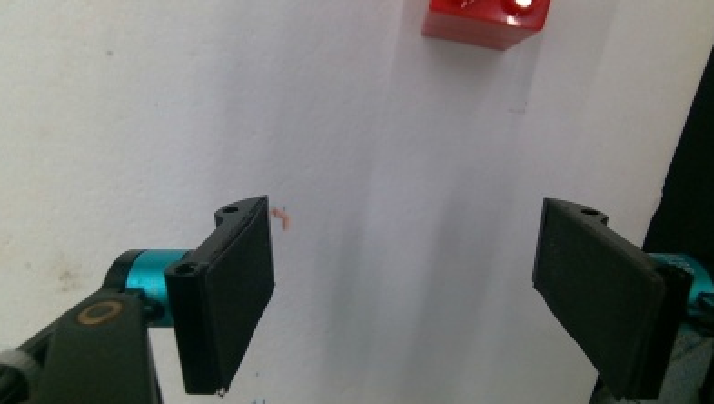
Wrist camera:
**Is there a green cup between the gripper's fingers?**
No, there is no green cup between the gripper's fingers.

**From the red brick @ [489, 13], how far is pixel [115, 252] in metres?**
0.177

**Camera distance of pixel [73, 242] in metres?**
0.179

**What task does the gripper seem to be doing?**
The open gripper seems to be moving to pick up a red block.

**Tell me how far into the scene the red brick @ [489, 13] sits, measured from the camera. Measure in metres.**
0.107

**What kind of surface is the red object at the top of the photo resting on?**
The red object is resting on a white surface.

